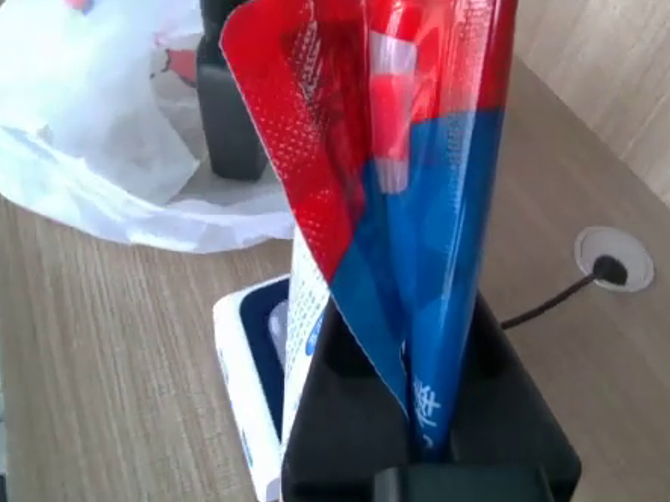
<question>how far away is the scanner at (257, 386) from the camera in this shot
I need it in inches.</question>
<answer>8.9</answer>
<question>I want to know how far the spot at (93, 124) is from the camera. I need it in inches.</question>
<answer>14.0</answer>
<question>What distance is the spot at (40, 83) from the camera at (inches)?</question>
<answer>12.7</answer>
